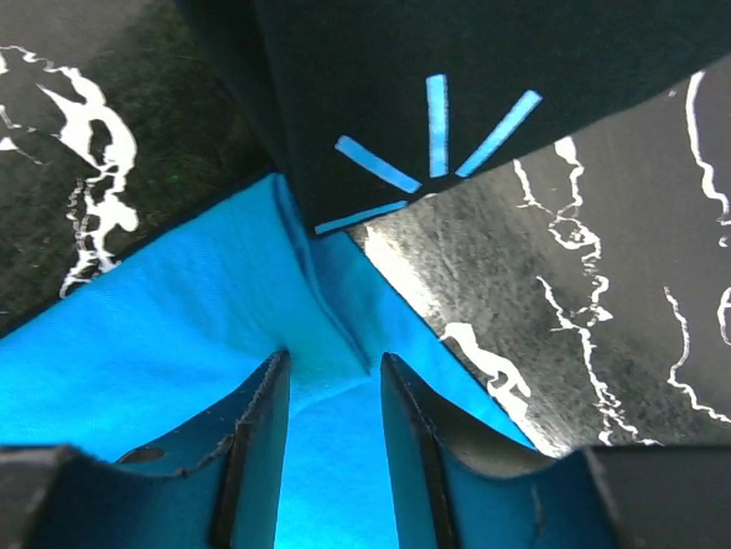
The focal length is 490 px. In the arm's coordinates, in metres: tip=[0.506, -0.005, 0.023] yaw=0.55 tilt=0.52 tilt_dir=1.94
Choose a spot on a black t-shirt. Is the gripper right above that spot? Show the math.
Black t-shirt: pixel (434, 50)
Where the gripper would land: (331, 353)
Gap right in the picture ≈ 0.015 m
Gap up in the picture ≈ 0.082 m
Picture right, in the arm's axes = (cos(yaw), sin(yaw)) = (cos(0.55), sin(0.55)) = (0.853, 0.523)
Picture up, in the arm's axes = (-sin(yaw), cos(yaw)) = (-0.523, 0.853)
Move = gap right × picture right + gap up × picture up = 0.015 × (0.853, 0.523) + 0.082 × (-0.523, 0.853) = (-0.030, 0.078) m
New position = tip + move = (0.506, -0.005) + (-0.030, 0.078) = (0.476, 0.073) m
Length of the move = √((-0.030)² + 0.078²) = 0.084 m
Lined up (within 0.02 m)? 0.084 ≥ 0.02, so no
